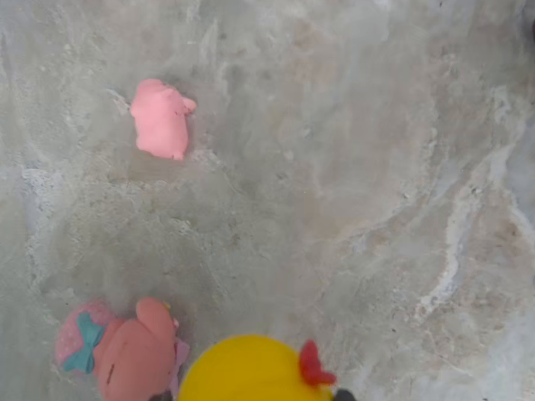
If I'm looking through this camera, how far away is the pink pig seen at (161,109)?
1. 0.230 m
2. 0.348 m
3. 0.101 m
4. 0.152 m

1

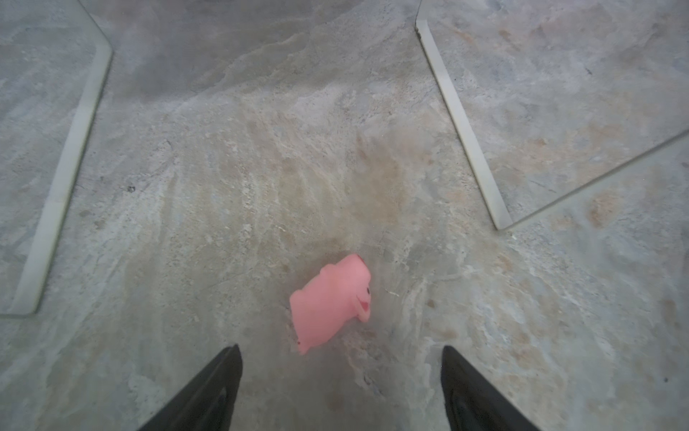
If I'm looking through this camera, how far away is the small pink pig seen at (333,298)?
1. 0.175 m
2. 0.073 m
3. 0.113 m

3

